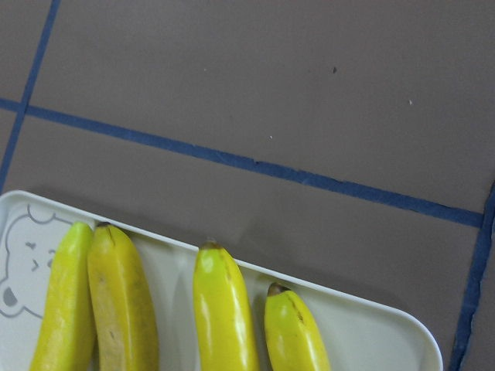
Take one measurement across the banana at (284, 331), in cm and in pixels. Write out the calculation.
Physical size ≈ 3.5 cm
Opposite edges: (265, 337), (316, 322)
Size in the image = √((316 − 265)² + (337 − 322)²) = 53 px
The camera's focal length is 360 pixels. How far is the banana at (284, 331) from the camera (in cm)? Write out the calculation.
Depth = focal length × physical size / size in the image = 360 × 3.5 / 53 = 23.8 cm
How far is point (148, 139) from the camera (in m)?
0.309
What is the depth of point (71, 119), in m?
0.330
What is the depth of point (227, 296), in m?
0.240
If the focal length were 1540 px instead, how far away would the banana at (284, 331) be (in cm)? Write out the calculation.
Depth = focal length × physical size / size in the image = 1540 × 3.5 / 53 = 101.7 cm
